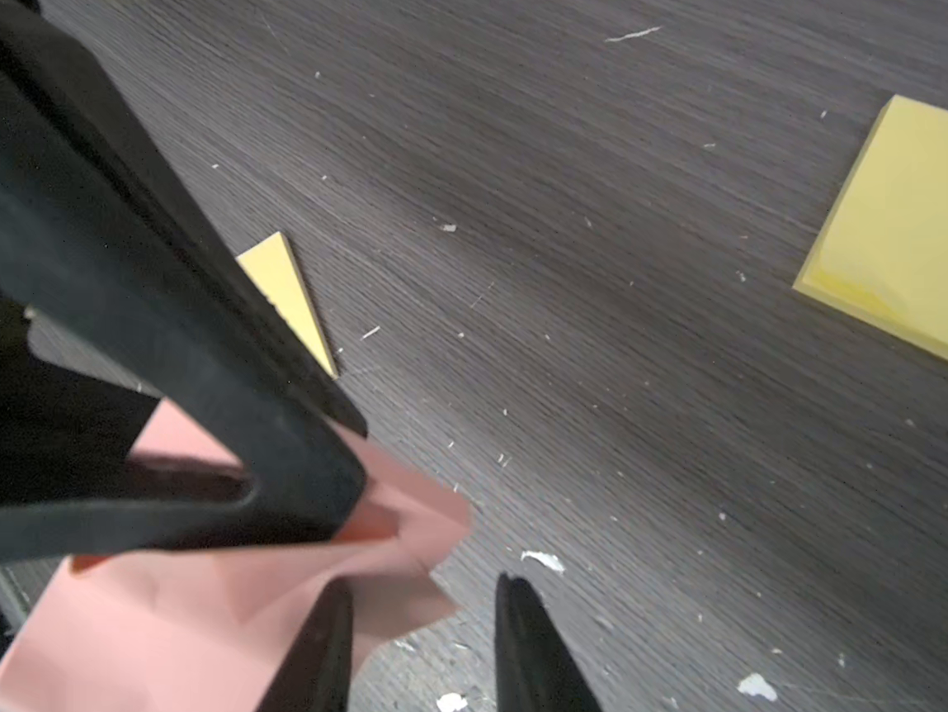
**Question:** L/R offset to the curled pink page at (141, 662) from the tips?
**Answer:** 4.8 cm left, more or less.

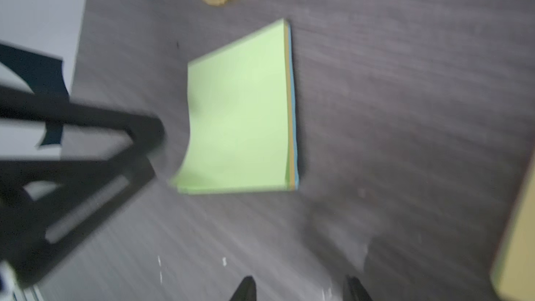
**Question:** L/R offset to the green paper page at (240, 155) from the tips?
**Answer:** 3.6 cm left, more or less.

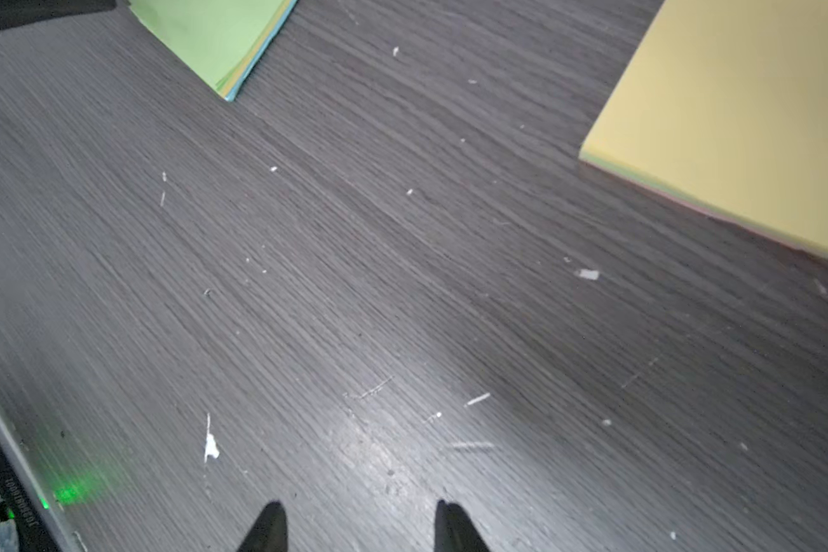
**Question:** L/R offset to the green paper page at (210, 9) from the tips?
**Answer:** 8.4 cm left, more or less.

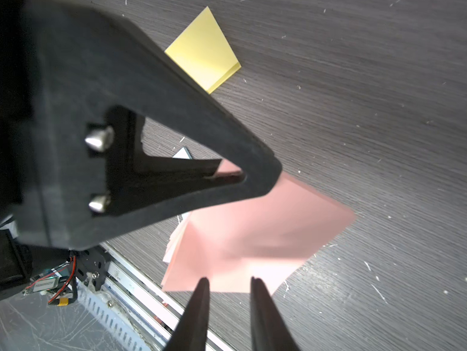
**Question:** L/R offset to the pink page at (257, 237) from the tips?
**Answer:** 1.1 cm right, more or less.

